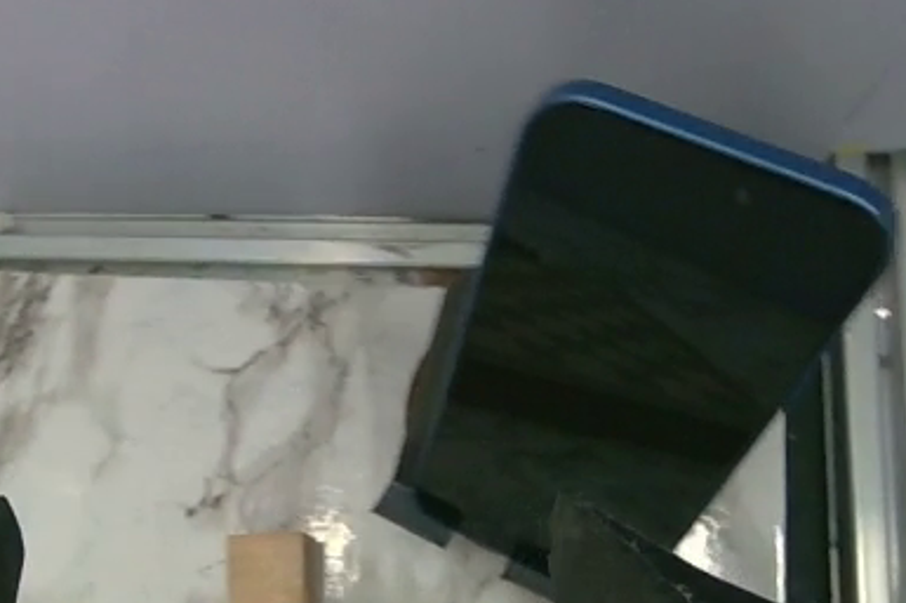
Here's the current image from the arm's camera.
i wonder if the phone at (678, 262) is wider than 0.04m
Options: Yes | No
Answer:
Yes
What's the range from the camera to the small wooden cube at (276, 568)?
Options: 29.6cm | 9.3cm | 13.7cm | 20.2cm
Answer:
29.6cm
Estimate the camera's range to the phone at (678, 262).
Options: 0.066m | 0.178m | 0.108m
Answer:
0.178m
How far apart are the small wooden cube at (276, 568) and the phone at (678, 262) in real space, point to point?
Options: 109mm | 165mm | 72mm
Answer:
165mm
